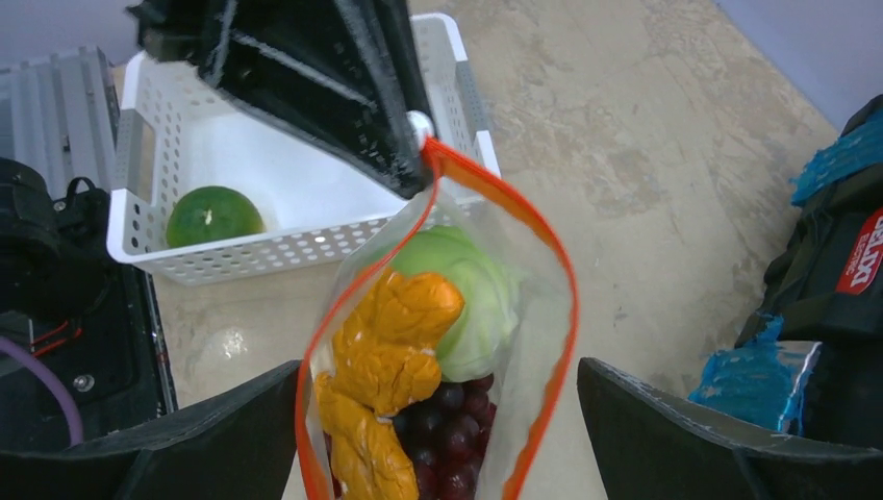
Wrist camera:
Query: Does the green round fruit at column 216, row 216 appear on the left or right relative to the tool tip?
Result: Left.
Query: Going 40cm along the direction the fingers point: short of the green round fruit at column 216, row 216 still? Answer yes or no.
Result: No.
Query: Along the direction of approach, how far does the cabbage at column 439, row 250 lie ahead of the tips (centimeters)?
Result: 9.7cm.
